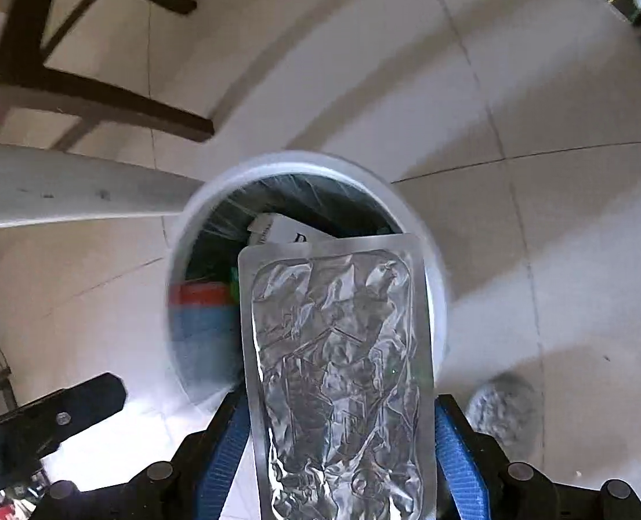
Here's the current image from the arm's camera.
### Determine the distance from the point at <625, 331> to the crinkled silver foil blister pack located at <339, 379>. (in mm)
514

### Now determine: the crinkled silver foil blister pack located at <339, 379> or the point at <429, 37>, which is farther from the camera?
point at <429, 37>

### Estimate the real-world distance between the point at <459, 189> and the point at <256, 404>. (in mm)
434

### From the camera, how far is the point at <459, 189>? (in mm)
462

